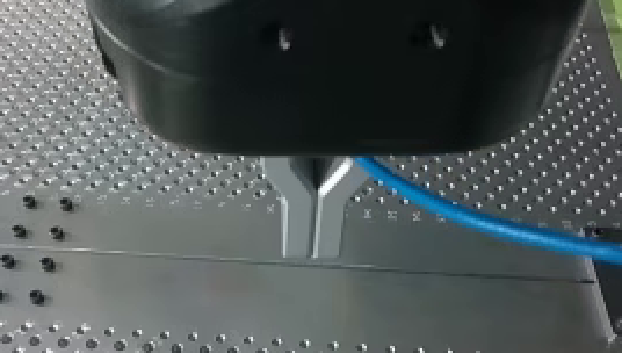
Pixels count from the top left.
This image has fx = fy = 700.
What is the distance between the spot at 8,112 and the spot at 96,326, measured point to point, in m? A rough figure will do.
0.25 m
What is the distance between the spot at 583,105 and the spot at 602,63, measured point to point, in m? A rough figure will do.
0.07 m
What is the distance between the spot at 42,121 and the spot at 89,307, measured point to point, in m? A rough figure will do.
0.21 m
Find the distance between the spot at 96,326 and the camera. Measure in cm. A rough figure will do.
49 cm
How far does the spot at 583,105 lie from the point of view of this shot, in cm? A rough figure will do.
69 cm
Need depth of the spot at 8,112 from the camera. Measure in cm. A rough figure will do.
63 cm
